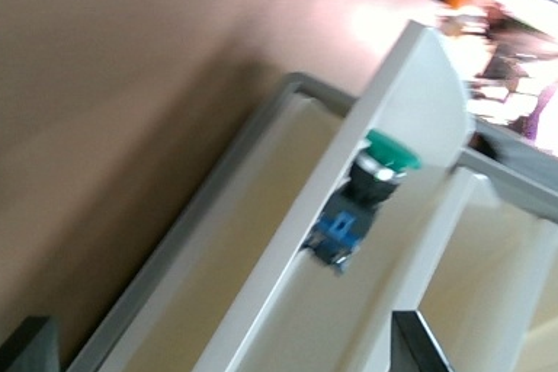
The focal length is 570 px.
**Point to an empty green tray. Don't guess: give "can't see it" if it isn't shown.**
can't see it

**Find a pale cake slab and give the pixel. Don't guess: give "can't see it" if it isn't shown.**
can't see it

